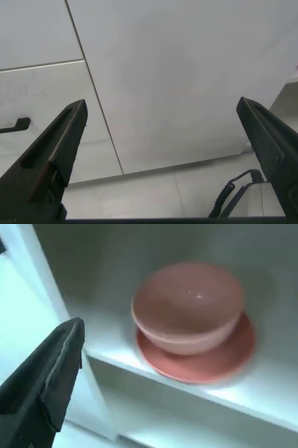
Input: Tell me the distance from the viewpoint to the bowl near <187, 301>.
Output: About 17.0 inches.
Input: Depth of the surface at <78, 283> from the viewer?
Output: About 21.5 inches.
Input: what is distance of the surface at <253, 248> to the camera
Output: About 22.8 inches.
